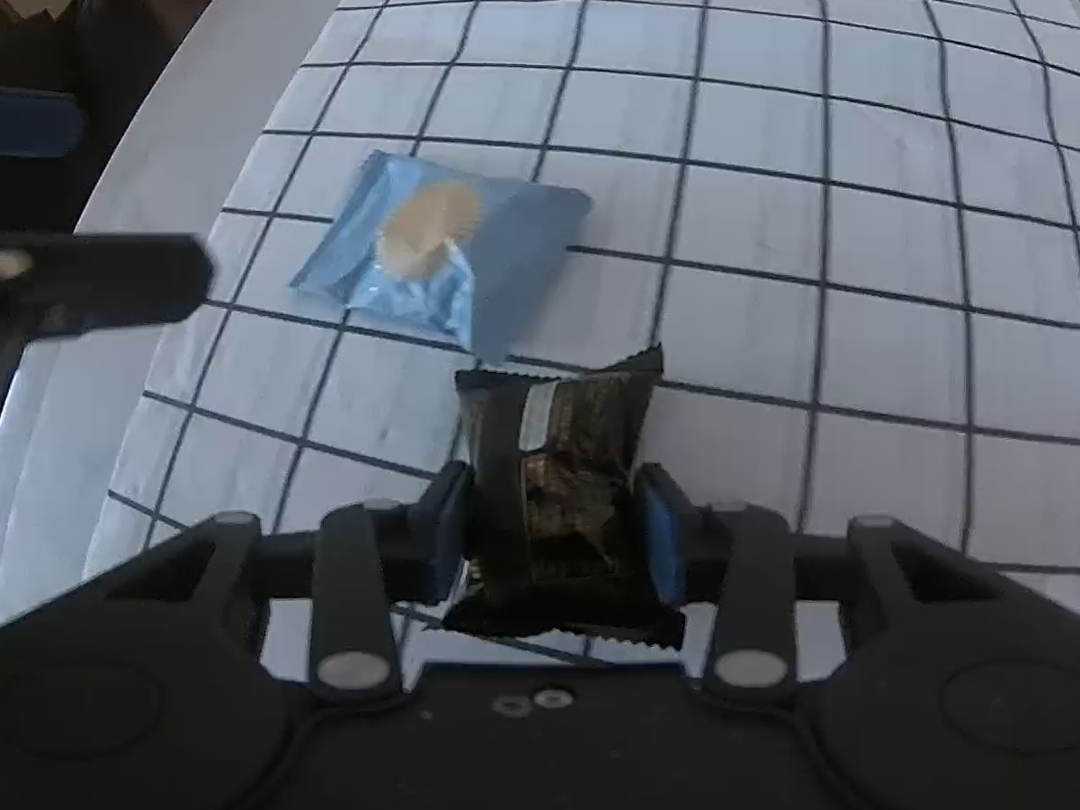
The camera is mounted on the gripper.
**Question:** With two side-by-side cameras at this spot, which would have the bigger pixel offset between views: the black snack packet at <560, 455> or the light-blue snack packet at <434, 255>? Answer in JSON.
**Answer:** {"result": "the black snack packet"}

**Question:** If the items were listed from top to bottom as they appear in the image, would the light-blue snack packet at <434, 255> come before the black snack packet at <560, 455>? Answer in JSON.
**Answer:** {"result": "yes"}

